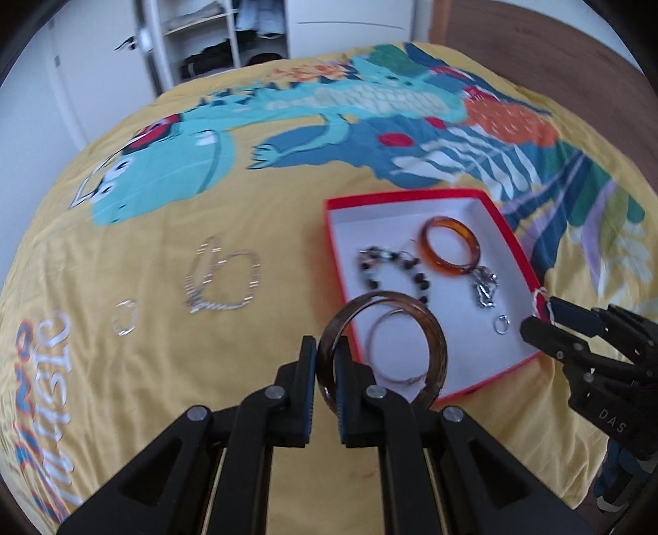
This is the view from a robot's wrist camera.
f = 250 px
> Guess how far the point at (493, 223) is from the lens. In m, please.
Looks like 0.249 m.
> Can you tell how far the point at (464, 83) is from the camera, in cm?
The depth is 47.8 cm.
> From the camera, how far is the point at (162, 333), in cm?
Roughly 21.3 cm from the viewpoint.
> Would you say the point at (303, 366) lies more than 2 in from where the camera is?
yes
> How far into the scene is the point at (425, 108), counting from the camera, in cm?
45.6 cm from the camera.
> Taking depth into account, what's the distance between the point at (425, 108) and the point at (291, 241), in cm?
48.3 cm
